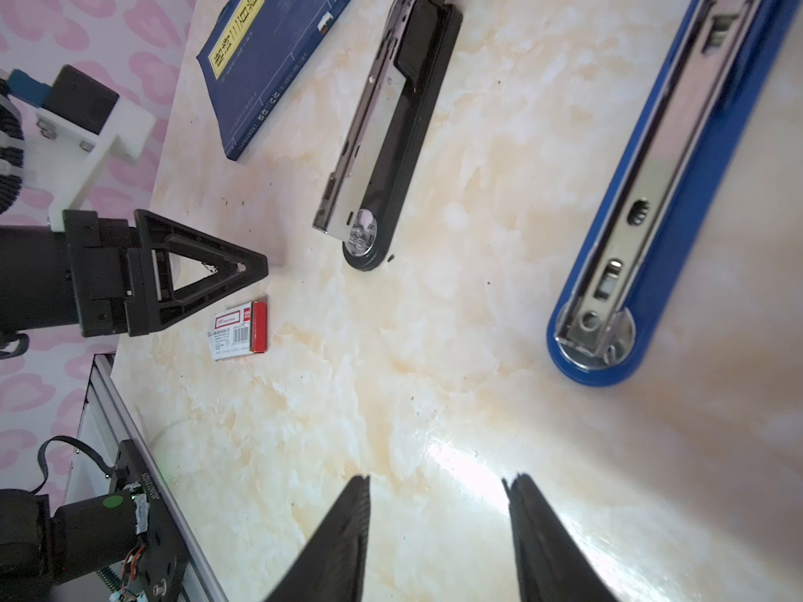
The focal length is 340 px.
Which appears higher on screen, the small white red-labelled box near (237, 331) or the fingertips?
the small white red-labelled box near (237, 331)
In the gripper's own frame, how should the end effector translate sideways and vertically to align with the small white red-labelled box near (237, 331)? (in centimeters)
left: 16.3 / down: 5.9
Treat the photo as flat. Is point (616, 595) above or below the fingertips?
below
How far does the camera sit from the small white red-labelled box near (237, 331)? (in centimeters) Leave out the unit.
28.1
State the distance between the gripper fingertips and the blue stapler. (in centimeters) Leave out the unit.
13.3
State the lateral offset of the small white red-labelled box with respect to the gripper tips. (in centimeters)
left: 16.3
